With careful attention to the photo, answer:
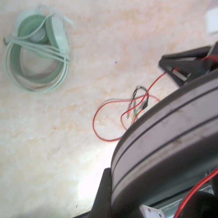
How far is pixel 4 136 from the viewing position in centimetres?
37.5

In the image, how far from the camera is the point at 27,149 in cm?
37.7

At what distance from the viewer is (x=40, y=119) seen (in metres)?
0.393

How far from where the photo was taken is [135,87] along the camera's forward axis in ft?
1.461

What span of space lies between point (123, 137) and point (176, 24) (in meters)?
0.623

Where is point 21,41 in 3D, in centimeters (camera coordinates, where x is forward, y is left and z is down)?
(35.0, 24.2, -17.6)

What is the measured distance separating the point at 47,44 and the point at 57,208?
0.475m

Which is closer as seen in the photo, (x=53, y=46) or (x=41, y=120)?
(x=53, y=46)

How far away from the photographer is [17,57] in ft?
1.254

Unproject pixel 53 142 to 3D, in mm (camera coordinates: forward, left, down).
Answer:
(388, 168, 94)

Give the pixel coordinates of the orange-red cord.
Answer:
[93,121]

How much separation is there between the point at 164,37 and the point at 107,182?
56.9cm

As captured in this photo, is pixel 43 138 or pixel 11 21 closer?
pixel 43 138

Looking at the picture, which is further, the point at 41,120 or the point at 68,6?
the point at 68,6

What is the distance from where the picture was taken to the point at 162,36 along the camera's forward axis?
491 millimetres

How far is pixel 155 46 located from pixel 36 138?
1.696 ft

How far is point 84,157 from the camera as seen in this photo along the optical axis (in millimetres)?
393

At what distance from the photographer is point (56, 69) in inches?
14.46
